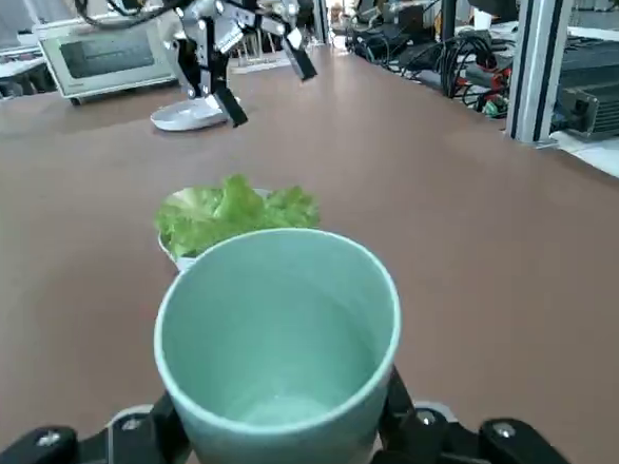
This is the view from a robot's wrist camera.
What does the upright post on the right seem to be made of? Metal, probably aluminum
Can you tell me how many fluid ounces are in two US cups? Two US cups equal 16 US fluid ounces.
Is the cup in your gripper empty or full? The cup looks empty.
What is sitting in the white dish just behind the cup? Green lettuce leaves
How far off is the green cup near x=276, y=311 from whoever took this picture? It's 0.150 m away.
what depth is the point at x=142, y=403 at Around 0.269 m.
